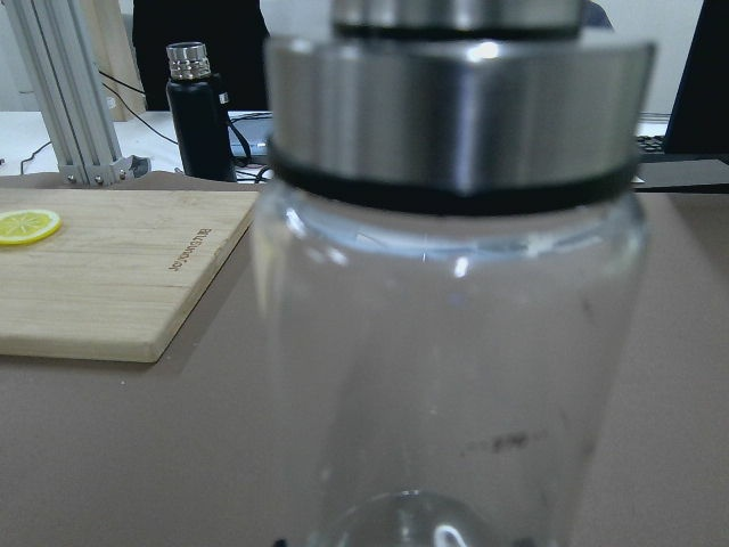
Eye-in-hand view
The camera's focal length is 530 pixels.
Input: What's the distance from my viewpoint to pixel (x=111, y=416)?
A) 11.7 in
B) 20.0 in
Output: A) 11.7 in
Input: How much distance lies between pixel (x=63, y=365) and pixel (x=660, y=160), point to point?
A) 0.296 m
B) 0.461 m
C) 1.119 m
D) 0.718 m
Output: D) 0.718 m
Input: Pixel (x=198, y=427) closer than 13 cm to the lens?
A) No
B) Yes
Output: A) No
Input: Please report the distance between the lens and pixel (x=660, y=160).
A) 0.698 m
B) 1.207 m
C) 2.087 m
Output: A) 0.698 m
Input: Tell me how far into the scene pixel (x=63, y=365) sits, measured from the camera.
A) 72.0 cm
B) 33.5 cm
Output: B) 33.5 cm
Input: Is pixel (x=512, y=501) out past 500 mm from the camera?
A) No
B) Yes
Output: A) No
